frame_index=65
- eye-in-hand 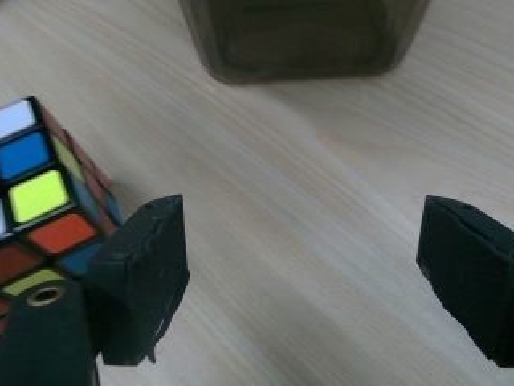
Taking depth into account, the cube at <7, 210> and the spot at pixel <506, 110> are 23.0 cm apart.
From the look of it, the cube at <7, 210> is 10.5 cm from the camera.
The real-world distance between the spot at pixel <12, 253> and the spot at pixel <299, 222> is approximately 10.6 cm.
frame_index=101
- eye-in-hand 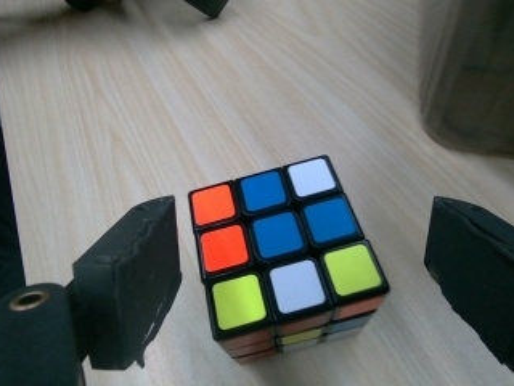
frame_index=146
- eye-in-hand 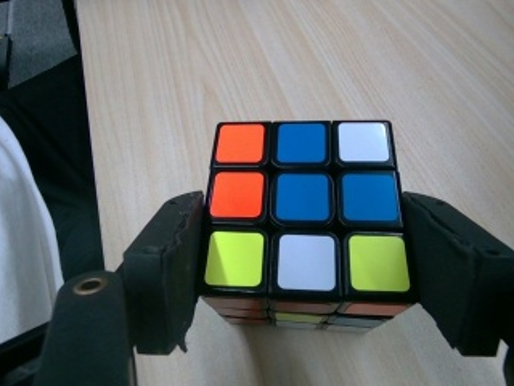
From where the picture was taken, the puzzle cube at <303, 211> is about 8.3 cm away.
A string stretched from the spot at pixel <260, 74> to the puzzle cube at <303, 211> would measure 13.8 cm.
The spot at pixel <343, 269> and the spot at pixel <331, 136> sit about 3.6 cm from each other.
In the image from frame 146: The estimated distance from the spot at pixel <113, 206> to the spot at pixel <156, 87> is 7.6 cm.
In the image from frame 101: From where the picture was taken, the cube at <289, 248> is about 11.5 cm away.
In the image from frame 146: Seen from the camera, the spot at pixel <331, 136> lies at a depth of 9.2 cm.
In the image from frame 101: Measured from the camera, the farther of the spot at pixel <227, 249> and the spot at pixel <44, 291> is the spot at pixel <227, 249>.
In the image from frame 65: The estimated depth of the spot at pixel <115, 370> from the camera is 13.4 cm.
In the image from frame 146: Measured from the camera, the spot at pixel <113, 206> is 16.9 cm away.
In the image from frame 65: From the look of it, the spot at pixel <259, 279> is 14.7 cm from the camera.
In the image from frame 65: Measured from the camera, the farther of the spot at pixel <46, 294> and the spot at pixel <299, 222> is the spot at pixel <299, 222>.
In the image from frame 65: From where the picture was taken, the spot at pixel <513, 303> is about 6.3 cm away.
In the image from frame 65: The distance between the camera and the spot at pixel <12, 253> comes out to 10.6 cm.
